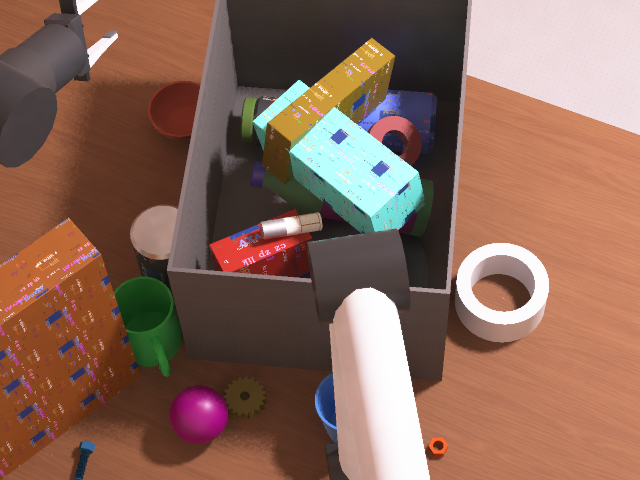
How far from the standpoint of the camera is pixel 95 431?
5.683ft

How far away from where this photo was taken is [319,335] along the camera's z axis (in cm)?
168.0

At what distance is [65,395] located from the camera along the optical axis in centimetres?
166.9

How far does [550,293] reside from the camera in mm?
1802

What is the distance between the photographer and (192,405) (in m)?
1.67

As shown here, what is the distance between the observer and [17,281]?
149.5 cm

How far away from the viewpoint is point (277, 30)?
6.071ft

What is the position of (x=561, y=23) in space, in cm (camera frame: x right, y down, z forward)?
(46.9, -42.1, 290.5)

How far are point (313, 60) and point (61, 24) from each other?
1.422 ft

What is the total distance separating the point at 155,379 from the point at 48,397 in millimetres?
158

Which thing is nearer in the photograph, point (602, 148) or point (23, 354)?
point (23, 354)

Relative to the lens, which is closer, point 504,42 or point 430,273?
point 430,273

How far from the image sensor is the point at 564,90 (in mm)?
2827

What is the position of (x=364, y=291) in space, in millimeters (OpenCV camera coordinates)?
(36, 42, 1219)

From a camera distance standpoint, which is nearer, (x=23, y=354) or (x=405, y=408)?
(x=405, y=408)

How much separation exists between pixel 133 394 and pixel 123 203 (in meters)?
0.26

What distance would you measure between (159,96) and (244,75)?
0.372 ft
